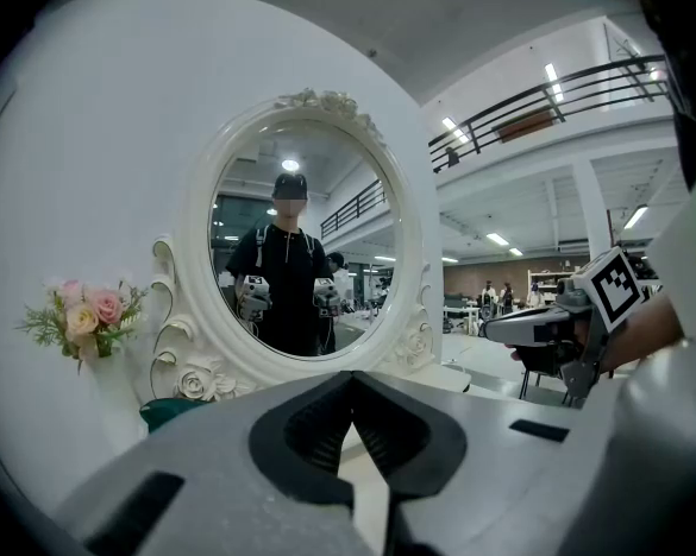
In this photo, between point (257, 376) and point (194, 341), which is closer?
point (194, 341)

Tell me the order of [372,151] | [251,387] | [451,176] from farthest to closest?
1. [451,176]
2. [372,151]
3. [251,387]

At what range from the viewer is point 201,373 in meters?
0.218

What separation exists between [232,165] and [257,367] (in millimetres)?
384

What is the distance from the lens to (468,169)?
207.0 cm

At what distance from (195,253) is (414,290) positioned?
0.489 metres

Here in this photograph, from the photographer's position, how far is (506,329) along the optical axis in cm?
17.1

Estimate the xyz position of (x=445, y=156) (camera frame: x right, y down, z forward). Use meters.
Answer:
(1.768, -2.248, 2.701)

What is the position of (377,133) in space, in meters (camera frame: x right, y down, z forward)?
(0.082, -0.405, 0.423)

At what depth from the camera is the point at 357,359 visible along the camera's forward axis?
1.232ft

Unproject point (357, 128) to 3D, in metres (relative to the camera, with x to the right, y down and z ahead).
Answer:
(0.025, -0.405, 0.408)

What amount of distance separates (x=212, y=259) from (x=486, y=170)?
3.051 m

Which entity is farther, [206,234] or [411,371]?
[411,371]

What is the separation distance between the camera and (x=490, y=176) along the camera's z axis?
6.120ft

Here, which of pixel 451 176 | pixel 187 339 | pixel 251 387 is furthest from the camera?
pixel 451 176

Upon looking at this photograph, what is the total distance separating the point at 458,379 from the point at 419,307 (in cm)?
24.1

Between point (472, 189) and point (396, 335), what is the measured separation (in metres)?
2.761

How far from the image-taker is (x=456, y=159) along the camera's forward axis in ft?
8.300

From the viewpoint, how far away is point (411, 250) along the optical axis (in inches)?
19.29

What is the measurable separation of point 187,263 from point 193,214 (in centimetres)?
8.2

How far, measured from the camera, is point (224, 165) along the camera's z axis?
0.272m

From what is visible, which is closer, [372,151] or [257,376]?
[257,376]

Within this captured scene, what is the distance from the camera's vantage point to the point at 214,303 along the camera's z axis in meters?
0.243
